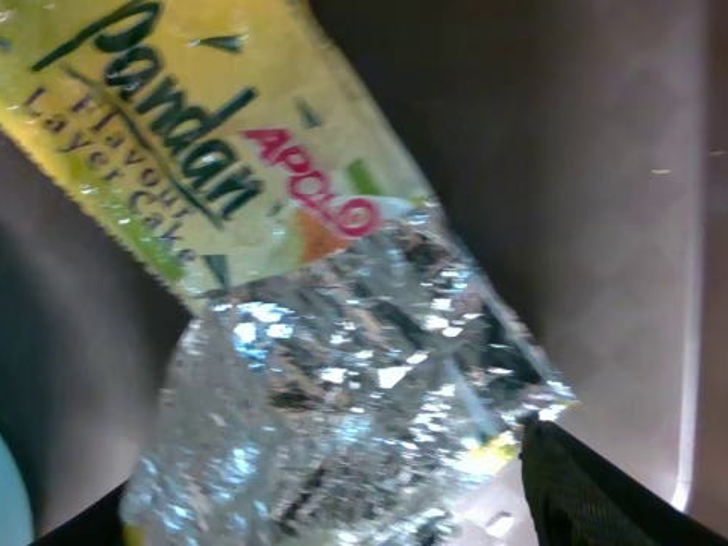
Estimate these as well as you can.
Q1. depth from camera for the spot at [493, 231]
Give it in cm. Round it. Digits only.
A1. 10

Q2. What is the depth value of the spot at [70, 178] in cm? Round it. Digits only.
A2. 9

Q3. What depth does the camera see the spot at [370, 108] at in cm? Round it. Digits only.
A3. 9

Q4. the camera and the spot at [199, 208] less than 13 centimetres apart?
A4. yes

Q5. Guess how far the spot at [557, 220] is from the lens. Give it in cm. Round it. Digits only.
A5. 10

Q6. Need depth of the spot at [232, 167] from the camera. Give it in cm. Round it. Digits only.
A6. 9

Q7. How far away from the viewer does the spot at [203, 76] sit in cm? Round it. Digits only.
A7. 8

